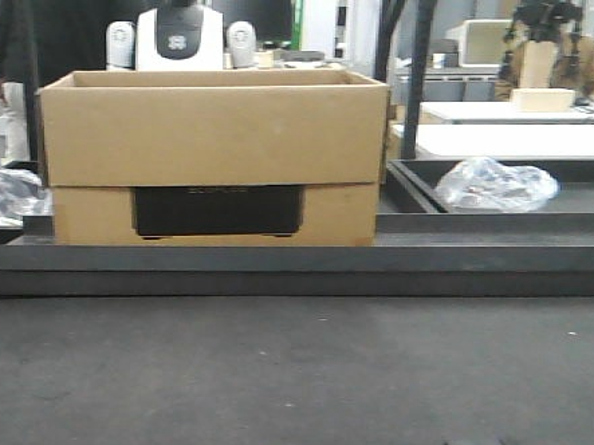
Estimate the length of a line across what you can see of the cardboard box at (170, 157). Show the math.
Physical span ≈ 44.9 cm
Edges: (47, 157), (381, 157)
Span in the image = 381 − 47 = 334 px
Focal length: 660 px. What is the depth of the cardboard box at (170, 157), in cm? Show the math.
Distance = focal length × physical span ÷ span in the image = 660 × 44.9 ÷ 334 = 88.7 cm
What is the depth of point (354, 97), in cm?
87.7
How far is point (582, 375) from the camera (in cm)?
75.7
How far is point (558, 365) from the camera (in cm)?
77.9
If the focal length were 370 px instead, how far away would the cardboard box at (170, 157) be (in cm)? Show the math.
Distance = focal length × physical span ÷ span in the image = 370 × 44.9 ÷ 334 = 49.7 cm
